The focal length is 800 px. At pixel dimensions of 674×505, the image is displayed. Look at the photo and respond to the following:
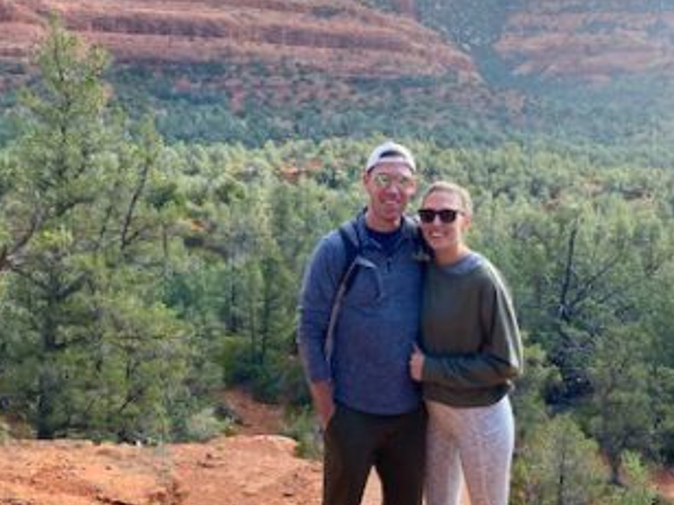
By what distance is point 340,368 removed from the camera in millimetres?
3547

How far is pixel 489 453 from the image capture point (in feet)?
11.6

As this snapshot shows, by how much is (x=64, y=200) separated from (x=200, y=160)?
128 ft

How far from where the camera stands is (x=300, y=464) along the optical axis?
839cm

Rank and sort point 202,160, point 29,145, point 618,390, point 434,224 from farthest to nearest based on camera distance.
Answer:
point 202,160
point 618,390
point 29,145
point 434,224

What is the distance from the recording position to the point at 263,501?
7.21 meters

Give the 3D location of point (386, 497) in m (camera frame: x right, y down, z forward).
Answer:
(0.24, 1.13, 3.75)

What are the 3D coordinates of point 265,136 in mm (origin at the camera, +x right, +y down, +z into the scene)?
(-6259, -10464, 72372)

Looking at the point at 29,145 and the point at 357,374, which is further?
the point at 29,145

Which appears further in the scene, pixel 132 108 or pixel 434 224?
pixel 132 108

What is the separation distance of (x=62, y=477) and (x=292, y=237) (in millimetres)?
21711

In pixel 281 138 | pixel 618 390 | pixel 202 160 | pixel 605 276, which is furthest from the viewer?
pixel 281 138

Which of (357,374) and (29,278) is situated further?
(29,278)

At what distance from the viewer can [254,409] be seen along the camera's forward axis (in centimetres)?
2175

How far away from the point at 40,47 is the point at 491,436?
11628mm

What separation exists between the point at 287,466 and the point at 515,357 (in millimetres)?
5256

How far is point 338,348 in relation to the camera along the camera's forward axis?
11.7 feet

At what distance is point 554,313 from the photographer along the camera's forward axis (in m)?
24.2

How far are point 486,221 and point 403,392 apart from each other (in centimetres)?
2860

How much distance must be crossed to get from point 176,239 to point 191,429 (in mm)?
15919

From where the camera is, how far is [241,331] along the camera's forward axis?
83.2 feet

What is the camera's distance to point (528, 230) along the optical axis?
96.5 ft

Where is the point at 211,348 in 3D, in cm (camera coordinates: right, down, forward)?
(-307, 237, 2052)
